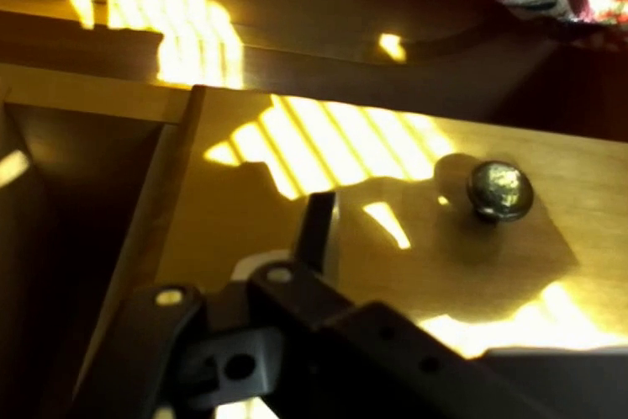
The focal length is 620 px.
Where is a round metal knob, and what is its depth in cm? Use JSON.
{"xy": [498, 184], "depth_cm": 20.1}
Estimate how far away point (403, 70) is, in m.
0.443
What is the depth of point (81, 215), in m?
0.294
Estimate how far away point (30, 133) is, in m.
0.245
